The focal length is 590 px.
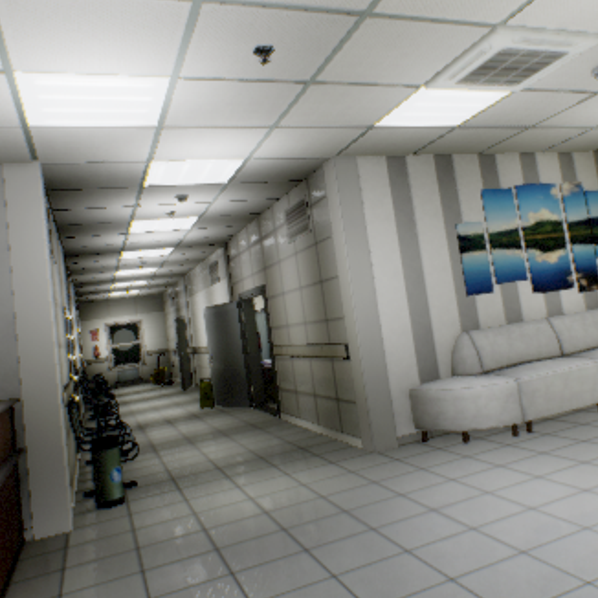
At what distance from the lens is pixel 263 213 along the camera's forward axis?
9456 mm

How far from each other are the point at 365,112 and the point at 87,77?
2.38 m

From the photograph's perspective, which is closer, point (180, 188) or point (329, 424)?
point (180, 188)

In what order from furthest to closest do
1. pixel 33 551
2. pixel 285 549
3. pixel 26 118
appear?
pixel 33 551 > pixel 26 118 > pixel 285 549

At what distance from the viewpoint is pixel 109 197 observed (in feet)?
23.6

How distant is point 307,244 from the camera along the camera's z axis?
771cm

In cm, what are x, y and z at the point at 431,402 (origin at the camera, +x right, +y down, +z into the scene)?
(144, 108, 629)

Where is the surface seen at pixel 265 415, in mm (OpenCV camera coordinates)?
(-533, 1941, 10332)

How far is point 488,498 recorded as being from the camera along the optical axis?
4.45 meters

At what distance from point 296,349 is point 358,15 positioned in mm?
5625

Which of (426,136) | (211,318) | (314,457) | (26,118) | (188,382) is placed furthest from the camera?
(188,382)

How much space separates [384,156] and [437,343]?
2291 millimetres

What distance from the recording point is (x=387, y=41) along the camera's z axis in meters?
3.79

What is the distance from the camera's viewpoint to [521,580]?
3143mm

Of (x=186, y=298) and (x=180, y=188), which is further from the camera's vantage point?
(x=186, y=298)

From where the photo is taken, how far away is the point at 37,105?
14.0ft

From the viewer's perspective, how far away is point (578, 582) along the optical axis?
9.88 ft

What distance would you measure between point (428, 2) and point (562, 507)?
11.3 ft

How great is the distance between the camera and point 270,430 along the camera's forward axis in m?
8.83

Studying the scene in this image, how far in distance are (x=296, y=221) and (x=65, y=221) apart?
313 centimetres

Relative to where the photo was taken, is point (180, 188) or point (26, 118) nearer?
point (26, 118)

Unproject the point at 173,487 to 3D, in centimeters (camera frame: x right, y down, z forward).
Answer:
(-127, 191, 642)

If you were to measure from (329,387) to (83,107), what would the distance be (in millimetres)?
4521
